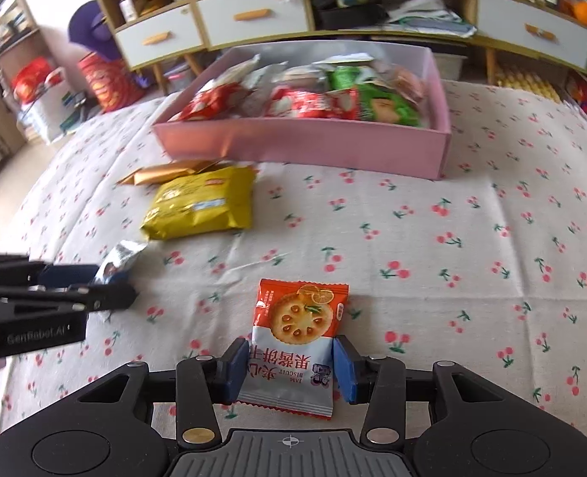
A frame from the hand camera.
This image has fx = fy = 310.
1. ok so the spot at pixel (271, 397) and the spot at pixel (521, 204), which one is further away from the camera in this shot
the spot at pixel (521, 204)
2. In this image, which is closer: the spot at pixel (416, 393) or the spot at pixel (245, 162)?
the spot at pixel (416, 393)
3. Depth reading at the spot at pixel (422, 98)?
about 273 millimeters
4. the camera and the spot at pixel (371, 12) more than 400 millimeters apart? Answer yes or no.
yes
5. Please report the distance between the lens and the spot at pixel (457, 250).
about 185 millimeters
